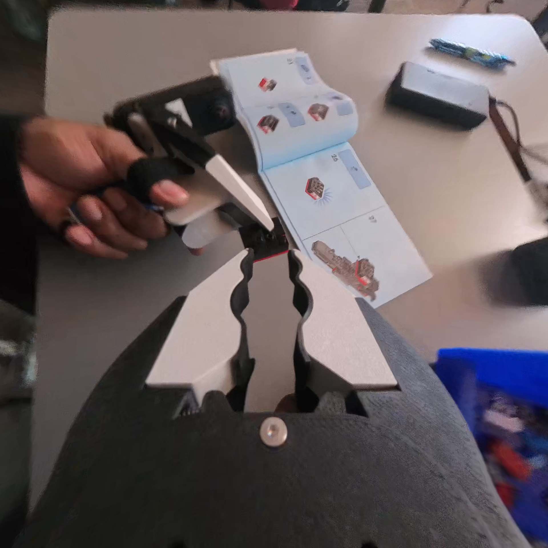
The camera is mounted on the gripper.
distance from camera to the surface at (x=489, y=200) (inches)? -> 11.6 inches.
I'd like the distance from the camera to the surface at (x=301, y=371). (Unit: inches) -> 3.0 inches.
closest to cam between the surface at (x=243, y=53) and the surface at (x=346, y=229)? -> The surface at (x=346, y=229).
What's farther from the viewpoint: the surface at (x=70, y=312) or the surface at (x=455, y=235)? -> The surface at (x=455, y=235).
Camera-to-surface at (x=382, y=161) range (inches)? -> 11.6 inches.
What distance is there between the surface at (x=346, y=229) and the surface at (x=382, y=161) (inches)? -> 4.5 inches.
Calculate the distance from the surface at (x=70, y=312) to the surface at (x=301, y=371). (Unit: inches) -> 9.4 inches.
